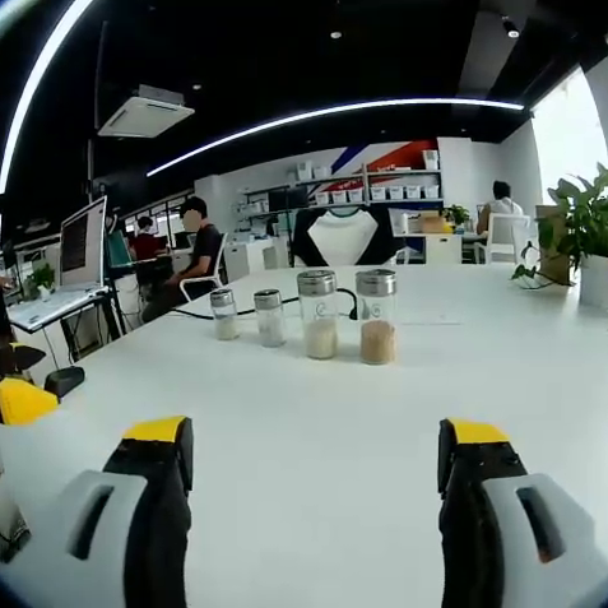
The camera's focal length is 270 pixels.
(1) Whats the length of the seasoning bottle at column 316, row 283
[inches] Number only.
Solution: 5.1
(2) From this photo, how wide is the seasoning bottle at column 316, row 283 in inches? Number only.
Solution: 2.0
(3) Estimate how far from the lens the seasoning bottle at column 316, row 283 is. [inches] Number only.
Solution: 14.5
